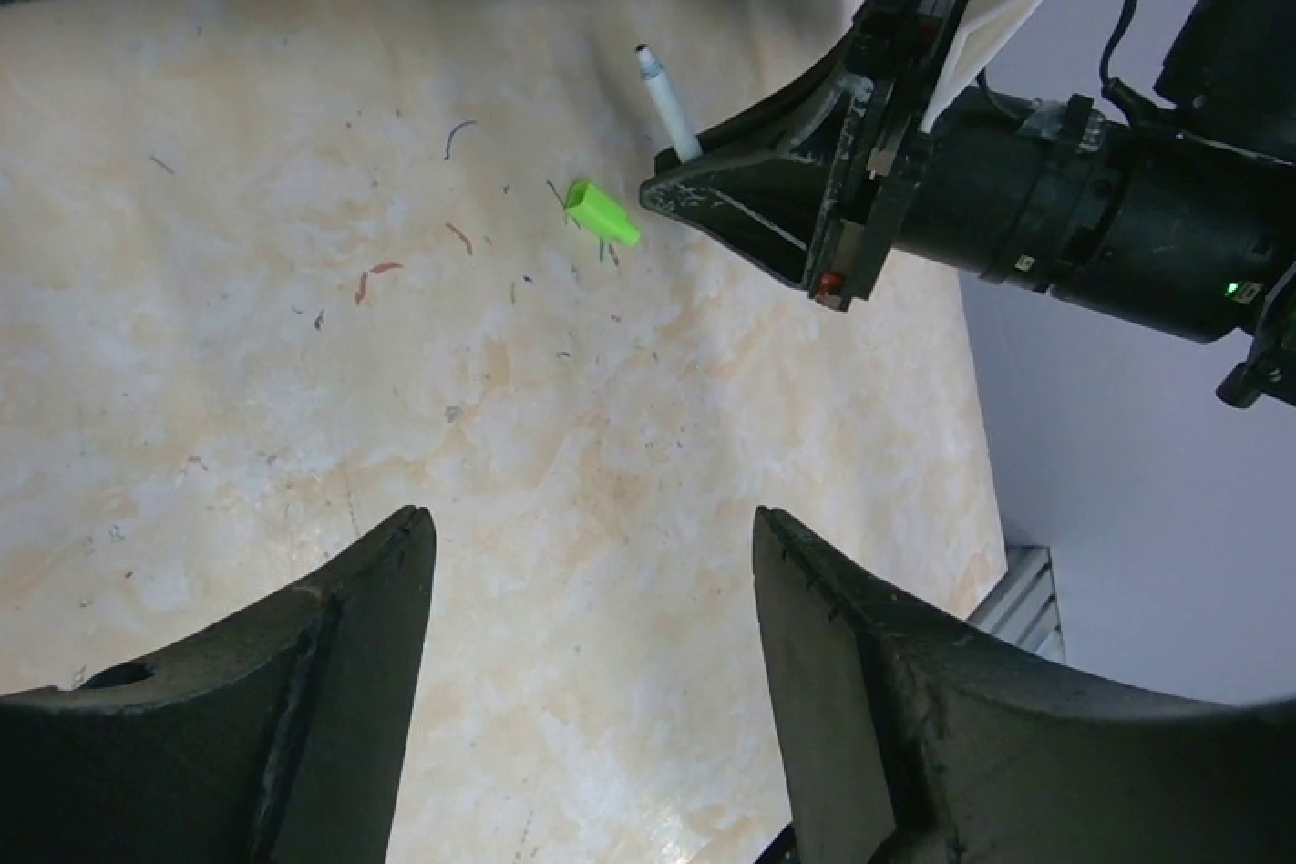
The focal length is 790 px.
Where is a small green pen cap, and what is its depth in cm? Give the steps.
Location: (593, 206)
Edge pixels: (568, 191), (636, 240)
Size in pixels = sqrt((636 - 568)^2 + (240 - 191)^2) = 84 px
Real size: about 3.6 cm
Distance from the camera = focal length * real size / size in pixels = 790 * 3.6 / 84 = 33.9 cm
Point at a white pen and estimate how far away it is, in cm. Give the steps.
Location: (657, 81)
Edge pixels: (641, 44), (692, 157)
Size in pixels = sqrt((692 - 641)^2 + (157 - 44)^2) = 124 px
Real size: about 4.6 cm
Distance from the camera = focal length * real size / size in pixels = 790 * 4.6 / 124 = 29.3 cm
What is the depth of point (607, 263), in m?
0.343
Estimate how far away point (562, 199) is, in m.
0.327
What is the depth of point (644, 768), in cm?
34.5
